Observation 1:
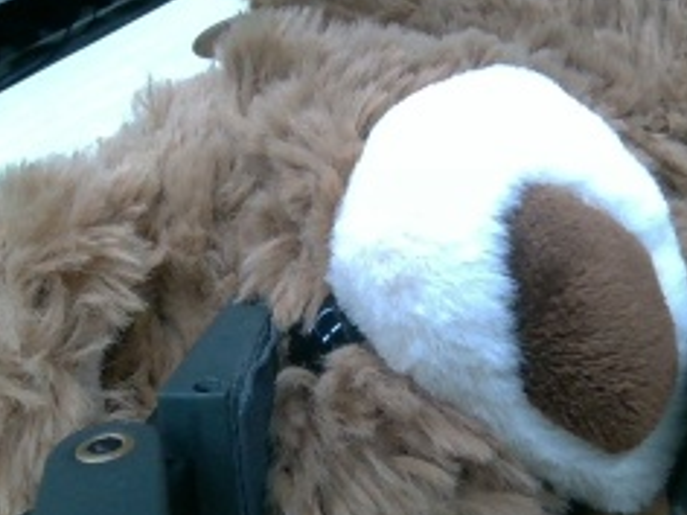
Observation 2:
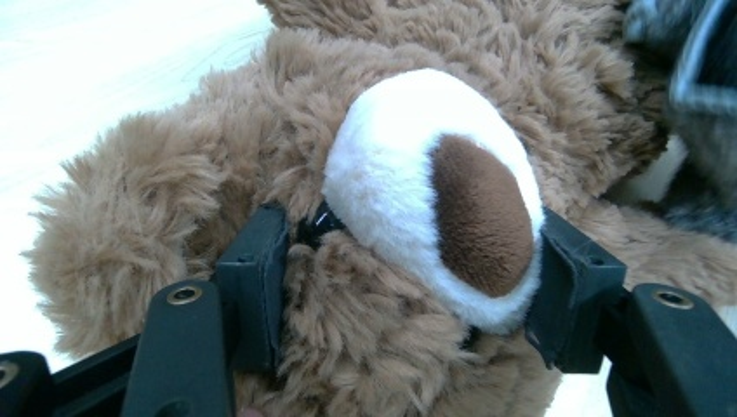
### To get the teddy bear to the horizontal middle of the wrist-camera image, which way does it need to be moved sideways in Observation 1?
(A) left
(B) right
(A) left

